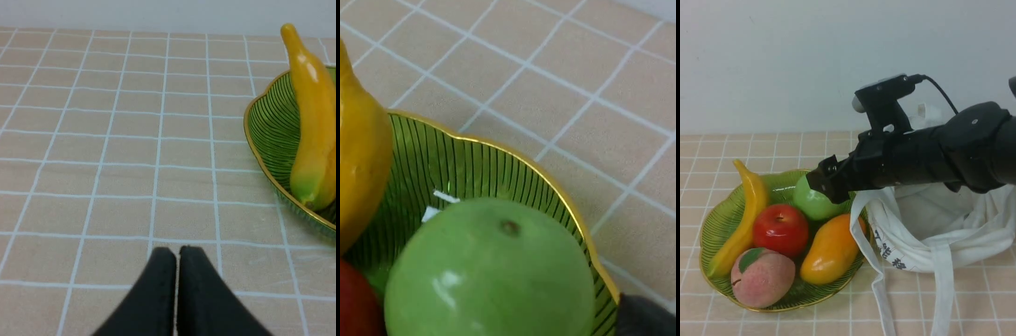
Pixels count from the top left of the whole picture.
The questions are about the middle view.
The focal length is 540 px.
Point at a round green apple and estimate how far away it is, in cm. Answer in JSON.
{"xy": [488, 302], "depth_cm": 17.9}
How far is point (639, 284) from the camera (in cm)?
26.5
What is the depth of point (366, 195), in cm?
27.2
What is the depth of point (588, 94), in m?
0.34
